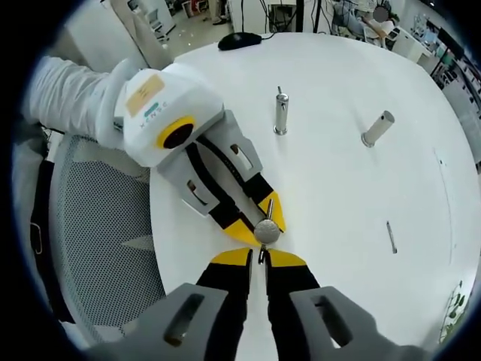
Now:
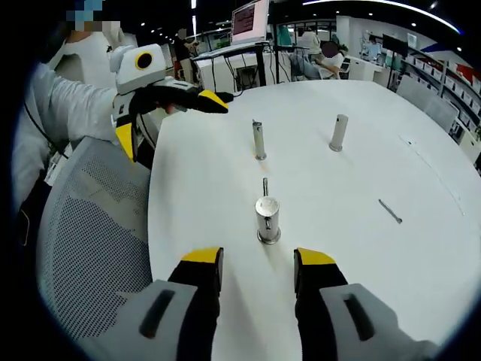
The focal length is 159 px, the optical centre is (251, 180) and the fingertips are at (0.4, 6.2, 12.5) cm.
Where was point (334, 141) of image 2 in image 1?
[368, 134]
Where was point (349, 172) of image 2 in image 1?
[370, 179]
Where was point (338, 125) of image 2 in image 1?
[380, 123]
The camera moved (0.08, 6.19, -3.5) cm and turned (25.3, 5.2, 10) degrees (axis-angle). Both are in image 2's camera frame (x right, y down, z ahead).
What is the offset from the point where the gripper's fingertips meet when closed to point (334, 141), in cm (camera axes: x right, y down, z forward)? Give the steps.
In image 1: (368, 134)
Lens distortion: too large to triangulate
Depth: about 24.2 cm
Right of the camera: about 14.3 cm
Down from the camera: about -6.9 cm
From the fingertips = (right, down, depth) - fingertips = (14.3, -6.9, 24.2) - (0.4, 6.2, 12.5) = (13.9, -13.1, 11.7) cm
Between the fingers? no
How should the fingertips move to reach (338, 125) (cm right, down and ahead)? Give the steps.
In image 1: (380, 123)
Lens distortion: too large to triangulate
Depth: about 21.6 cm
Right of the camera: about 14.0 cm
Down from the camera: about -8.8 cm
From the fingertips = (right, down, depth) - fingertips = (14.0, -8.8, 21.6) - (0.4, 6.2, 12.5) = (13.6, -15.0, 9.1) cm
Between the fingers? no
